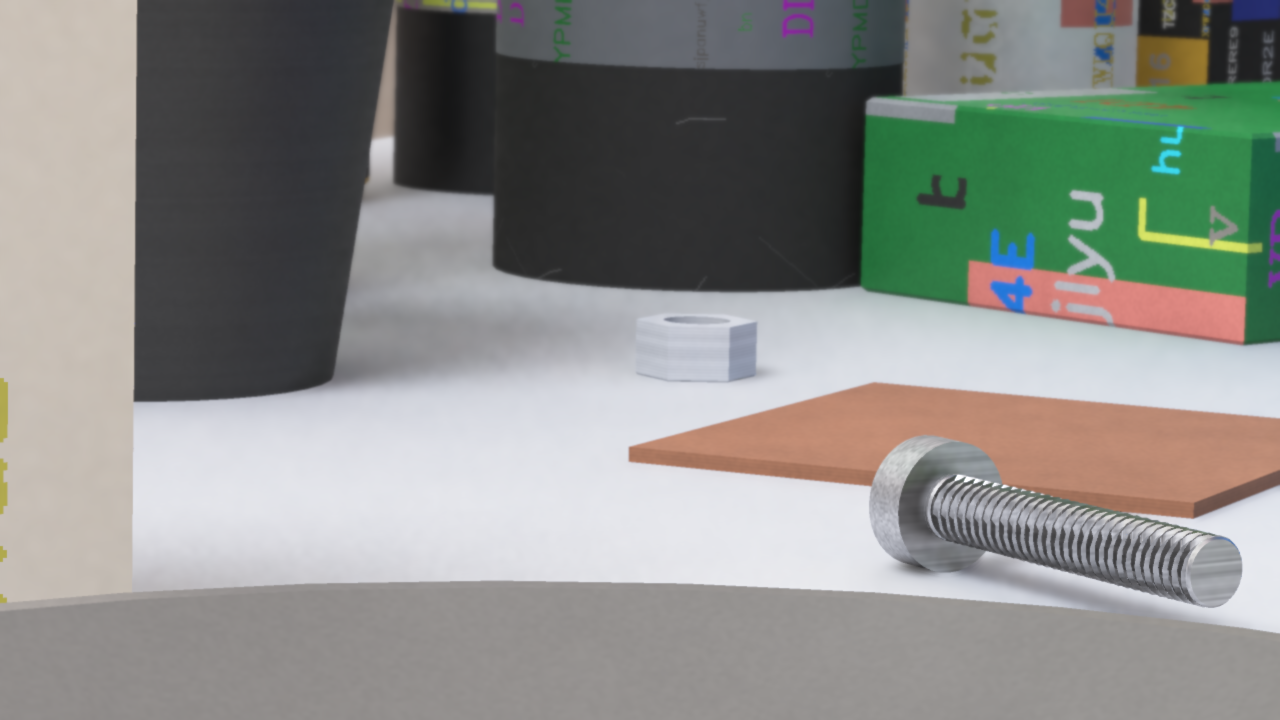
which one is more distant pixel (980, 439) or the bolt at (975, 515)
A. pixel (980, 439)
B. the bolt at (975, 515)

A.

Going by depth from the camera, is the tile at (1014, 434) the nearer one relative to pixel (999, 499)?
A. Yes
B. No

B.

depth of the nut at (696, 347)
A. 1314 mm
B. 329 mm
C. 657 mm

C.

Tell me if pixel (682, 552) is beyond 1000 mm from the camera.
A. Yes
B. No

B.

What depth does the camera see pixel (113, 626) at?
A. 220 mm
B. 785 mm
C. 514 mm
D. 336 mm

D.

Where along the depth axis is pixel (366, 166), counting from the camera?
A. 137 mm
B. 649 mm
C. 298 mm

B.

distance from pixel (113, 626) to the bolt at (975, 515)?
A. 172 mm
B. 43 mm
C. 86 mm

A.

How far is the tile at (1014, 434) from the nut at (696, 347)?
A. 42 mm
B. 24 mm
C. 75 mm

C.

